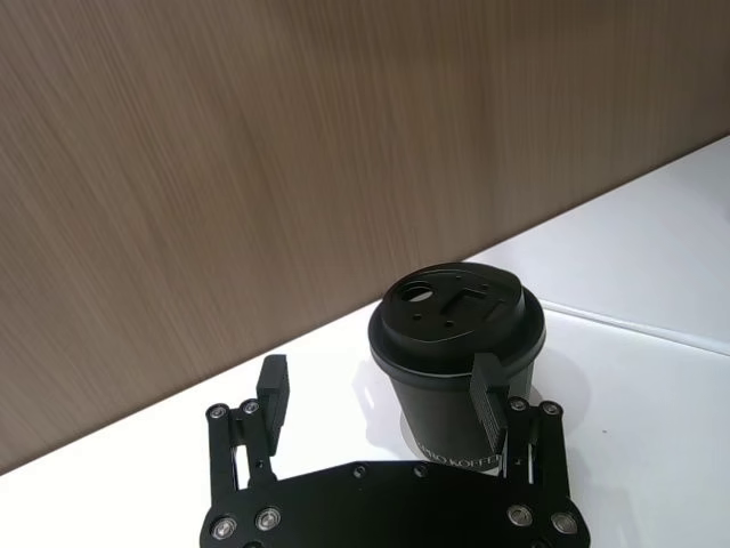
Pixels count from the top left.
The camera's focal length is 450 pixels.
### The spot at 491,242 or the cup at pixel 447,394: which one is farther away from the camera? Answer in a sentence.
Out of the spot at 491,242 and the cup at pixel 447,394, the one further from the camera is the spot at 491,242.

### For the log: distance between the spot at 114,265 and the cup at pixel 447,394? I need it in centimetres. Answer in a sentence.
The Euclidean distance from the spot at 114,265 to the cup at pixel 447,394 measures 24.2 centimetres.

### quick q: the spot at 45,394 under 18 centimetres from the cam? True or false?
False.

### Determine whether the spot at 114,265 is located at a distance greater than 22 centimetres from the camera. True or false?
True.

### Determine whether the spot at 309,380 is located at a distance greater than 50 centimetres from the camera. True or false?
False.

